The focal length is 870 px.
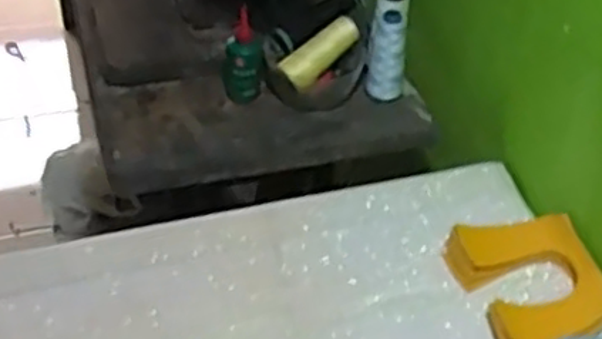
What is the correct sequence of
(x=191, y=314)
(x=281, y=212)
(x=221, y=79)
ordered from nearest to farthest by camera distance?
(x=191, y=314), (x=281, y=212), (x=221, y=79)

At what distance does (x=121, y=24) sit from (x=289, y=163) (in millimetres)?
315

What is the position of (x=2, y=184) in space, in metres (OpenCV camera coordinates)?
(-0.699, 0.033, 2.097)

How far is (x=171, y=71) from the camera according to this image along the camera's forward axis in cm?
106.4

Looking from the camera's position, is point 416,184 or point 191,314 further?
point 416,184

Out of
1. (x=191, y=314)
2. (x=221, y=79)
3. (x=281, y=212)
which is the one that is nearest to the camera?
(x=191, y=314)

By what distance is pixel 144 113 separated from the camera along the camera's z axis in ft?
3.33

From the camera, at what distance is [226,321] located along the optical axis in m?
0.81

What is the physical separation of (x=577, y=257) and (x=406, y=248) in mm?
169

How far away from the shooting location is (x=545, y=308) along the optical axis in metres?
0.80

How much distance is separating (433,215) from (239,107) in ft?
0.93

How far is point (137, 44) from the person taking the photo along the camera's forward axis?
1118mm

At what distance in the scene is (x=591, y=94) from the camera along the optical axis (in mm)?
818

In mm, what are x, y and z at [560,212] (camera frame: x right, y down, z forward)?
(265, 44, 871)

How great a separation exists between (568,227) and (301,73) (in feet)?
1.18

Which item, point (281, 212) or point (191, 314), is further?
point (281, 212)

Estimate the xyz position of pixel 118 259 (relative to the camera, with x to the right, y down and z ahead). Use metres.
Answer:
(-0.171, 0.085, 0.837)

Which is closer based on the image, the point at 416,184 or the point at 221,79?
the point at 416,184

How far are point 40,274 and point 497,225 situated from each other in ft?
1.46

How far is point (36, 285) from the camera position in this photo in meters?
0.81

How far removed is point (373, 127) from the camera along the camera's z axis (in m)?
1.04

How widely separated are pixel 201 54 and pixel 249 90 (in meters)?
0.10

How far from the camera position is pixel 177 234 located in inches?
34.01
